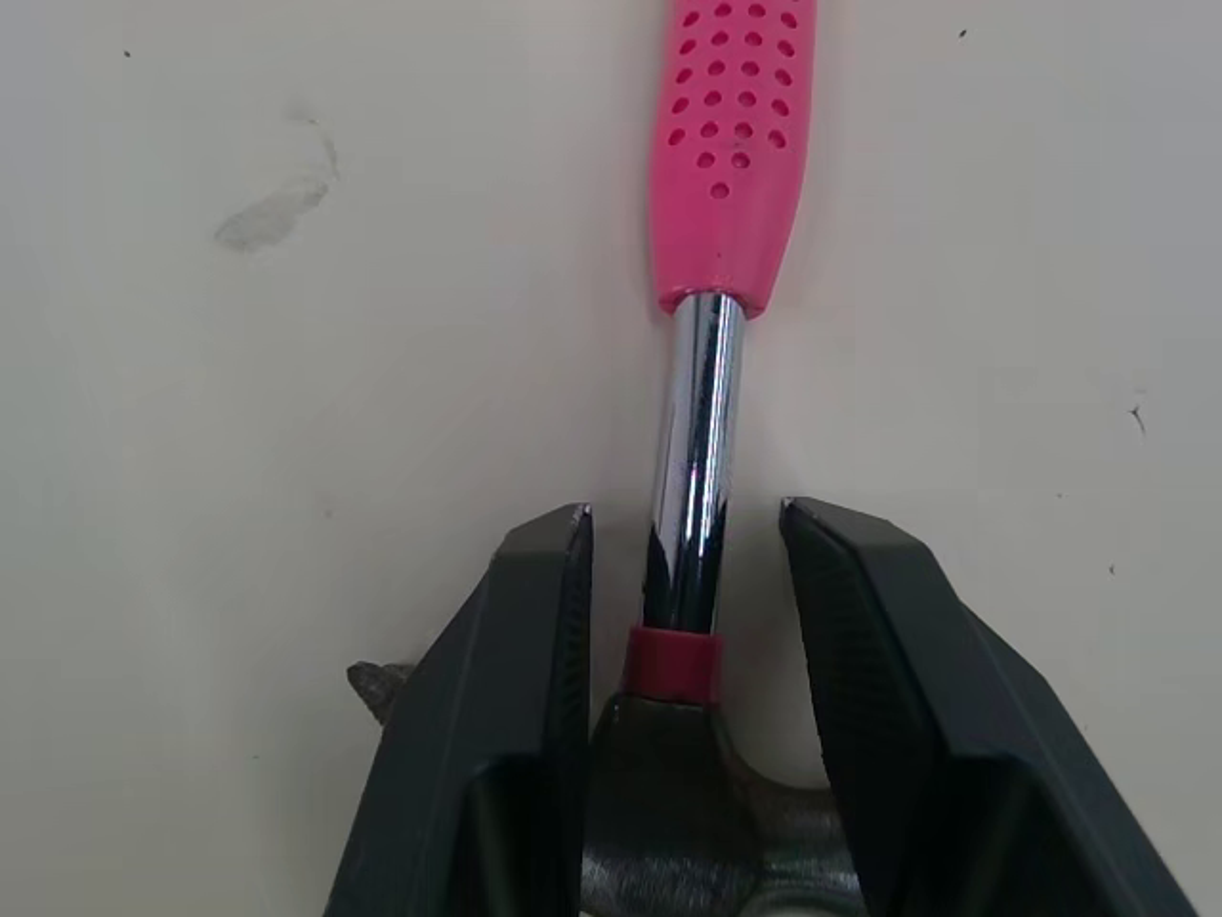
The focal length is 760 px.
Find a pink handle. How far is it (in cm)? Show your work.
Position in the image: (739, 56)
Edges: (654, 149), (805, 160)
Size in pixels = sqrt((805 - 654)^2 + (160 - 149)^2) = 151 px
Real size: about 2.0 cm
Depth = focal length * real size / size in pixels = 760 * 2.0 / 151 = 10.1 cm
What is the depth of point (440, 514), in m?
0.10
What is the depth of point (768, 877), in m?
0.08
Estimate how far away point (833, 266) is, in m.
0.11
